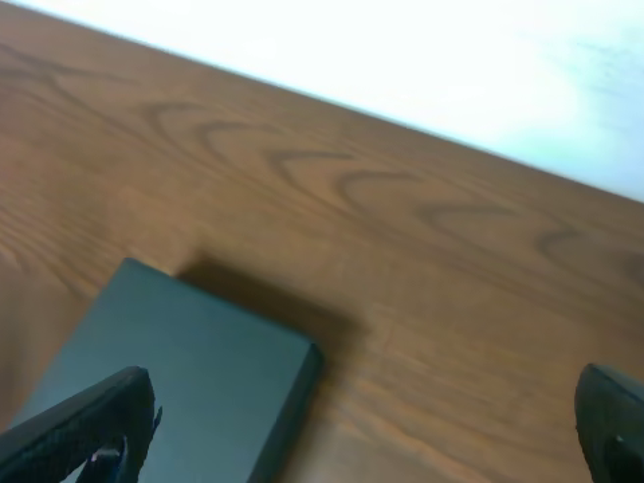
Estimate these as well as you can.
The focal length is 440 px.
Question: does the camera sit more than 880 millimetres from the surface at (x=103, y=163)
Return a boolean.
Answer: false

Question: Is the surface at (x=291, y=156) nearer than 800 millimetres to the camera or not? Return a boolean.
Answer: true

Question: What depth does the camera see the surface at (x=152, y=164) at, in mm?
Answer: about 575 millimetres

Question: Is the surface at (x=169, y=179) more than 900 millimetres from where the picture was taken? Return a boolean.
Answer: false

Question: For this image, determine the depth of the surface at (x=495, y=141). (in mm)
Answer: about 503 millimetres

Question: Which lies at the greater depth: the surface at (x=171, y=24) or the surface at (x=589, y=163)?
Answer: the surface at (x=171, y=24)

